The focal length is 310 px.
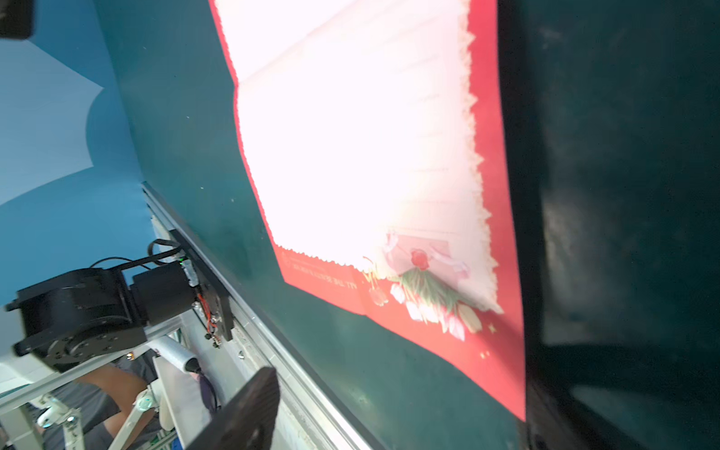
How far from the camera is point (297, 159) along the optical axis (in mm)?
154

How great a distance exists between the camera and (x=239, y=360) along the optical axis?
0.380 m

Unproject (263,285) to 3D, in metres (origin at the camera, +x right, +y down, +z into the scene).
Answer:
(-0.076, 0.044, 0.256)

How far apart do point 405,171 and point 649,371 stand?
80 mm

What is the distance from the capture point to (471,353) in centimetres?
10.4

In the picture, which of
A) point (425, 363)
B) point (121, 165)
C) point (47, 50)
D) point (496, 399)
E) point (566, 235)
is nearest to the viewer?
point (566, 235)

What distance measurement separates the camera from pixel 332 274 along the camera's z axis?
0.161 m

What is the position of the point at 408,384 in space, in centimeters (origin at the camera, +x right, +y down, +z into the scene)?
(2.3, 6.9, 14.4)

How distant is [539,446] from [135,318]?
0.412m

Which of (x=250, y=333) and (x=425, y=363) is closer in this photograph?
(x=425, y=363)

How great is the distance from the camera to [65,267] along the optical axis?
591 mm

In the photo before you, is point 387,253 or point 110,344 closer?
point 387,253

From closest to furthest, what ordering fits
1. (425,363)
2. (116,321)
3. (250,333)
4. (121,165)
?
(425,363), (250,333), (116,321), (121,165)

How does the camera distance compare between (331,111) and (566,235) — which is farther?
(331,111)

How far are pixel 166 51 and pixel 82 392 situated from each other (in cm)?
121.6

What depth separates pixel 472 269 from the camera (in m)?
0.094

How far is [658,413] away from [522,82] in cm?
8.1

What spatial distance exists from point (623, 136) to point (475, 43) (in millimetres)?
39

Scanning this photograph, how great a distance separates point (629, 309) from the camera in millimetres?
68

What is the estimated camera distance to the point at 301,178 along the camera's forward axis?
15.6 centimetres

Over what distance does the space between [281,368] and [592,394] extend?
248mm

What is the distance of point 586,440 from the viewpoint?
68 millimetres

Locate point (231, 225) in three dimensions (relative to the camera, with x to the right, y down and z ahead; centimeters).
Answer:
(-11.1, 0.0, 27.9)
